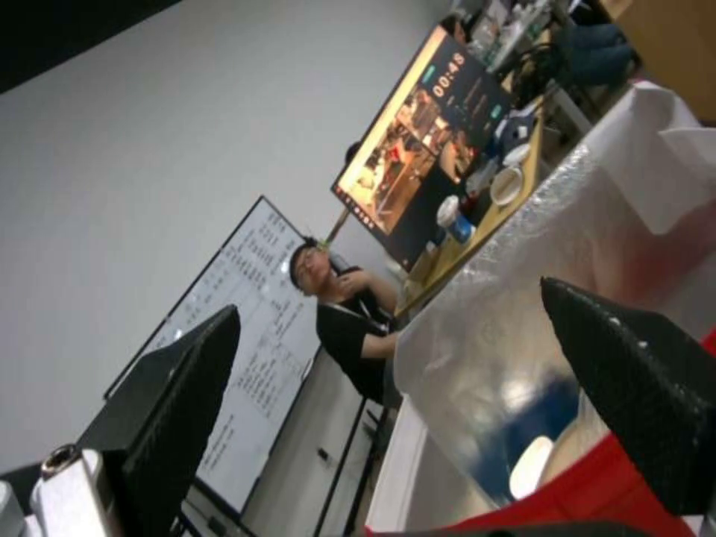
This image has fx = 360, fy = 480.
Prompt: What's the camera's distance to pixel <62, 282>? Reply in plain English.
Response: Pixel <62, 282> lies at roughly 2.11 metres from the camera.

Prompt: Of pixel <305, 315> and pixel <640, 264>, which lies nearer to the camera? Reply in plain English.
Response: Of pixel <640, 264> and pixel <305, 315>, the one nearer the lens is pixel <640, 264>.

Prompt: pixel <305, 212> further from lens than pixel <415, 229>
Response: Yes

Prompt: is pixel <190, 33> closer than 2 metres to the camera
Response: No

